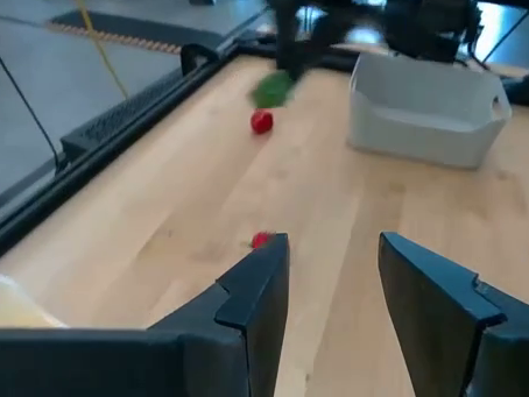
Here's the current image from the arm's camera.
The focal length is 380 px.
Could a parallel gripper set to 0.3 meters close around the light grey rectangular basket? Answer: yes
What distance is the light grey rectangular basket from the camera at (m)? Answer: 0.560
